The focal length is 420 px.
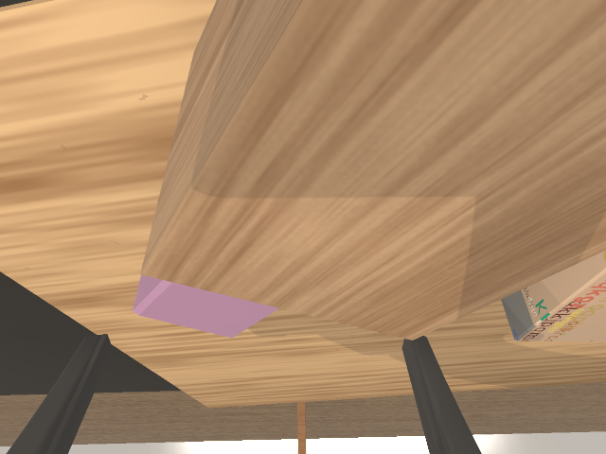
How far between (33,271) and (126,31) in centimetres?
12.0

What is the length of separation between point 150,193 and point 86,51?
1.85 inches

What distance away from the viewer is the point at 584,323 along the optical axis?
0.162m

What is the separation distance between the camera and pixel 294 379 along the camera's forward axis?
0.943 feet

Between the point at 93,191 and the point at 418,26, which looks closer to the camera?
the point at 418,26

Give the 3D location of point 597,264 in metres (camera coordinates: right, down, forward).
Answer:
(0.093, 0.012, 0.132)

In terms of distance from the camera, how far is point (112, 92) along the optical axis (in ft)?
0.326

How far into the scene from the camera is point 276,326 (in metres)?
0.214

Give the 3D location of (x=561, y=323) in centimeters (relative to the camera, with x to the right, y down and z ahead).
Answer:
(9.9, 3.7, 16.1)

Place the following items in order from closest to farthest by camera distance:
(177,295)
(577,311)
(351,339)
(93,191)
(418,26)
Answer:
1. (418,26)
2. (177,295)
3. (93,191)
4. (577,311)
5. (351,339)

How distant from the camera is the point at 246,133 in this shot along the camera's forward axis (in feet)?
0.127

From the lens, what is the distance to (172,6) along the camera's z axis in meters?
0.084

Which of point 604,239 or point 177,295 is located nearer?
point 604,239

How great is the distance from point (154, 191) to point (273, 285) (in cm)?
8.0

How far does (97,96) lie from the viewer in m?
0.100

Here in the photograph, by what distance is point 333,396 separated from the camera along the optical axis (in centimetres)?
32.5

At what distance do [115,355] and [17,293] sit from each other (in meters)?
0.081
